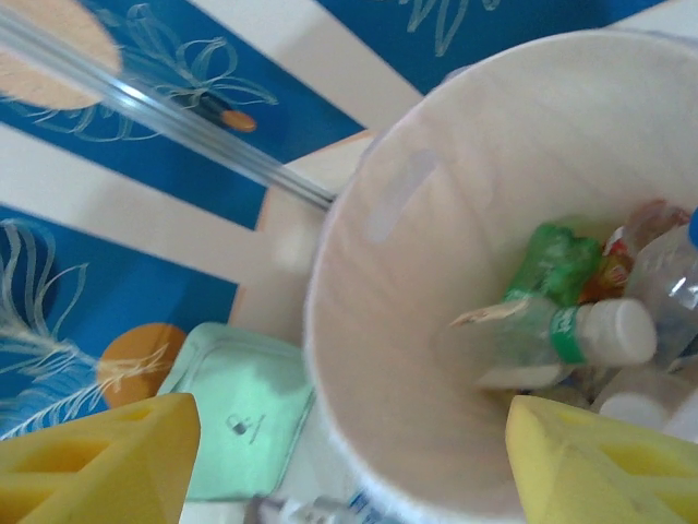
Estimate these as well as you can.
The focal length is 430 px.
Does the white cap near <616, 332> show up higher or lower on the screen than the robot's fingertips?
Higher
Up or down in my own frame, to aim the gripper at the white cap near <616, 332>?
Down
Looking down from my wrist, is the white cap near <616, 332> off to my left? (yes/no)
No
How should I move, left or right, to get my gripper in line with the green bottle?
Right
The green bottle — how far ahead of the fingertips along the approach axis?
0.274 m
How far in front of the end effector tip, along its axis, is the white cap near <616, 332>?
0.137 m
